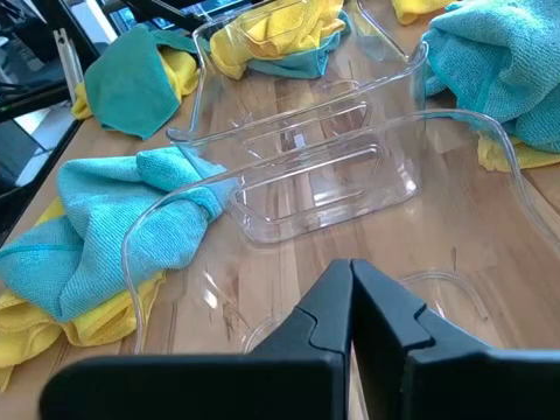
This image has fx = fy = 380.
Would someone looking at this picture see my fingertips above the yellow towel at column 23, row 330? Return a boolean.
True
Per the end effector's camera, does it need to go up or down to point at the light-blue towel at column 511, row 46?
Up
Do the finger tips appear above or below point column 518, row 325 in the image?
Above
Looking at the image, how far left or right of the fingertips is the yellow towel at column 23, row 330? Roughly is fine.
Left by 0.21 m
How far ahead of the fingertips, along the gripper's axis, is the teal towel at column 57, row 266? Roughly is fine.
Approximately 0.14 m
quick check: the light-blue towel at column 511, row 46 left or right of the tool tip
Right
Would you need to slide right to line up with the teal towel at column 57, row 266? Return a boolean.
False
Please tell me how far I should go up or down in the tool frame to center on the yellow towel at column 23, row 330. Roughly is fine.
Down by 0.11 m
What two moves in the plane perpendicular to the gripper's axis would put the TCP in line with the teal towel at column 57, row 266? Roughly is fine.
Left by 0.19 m / down by 0.07 m
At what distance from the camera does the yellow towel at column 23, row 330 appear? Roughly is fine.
Approximately 0.26 m
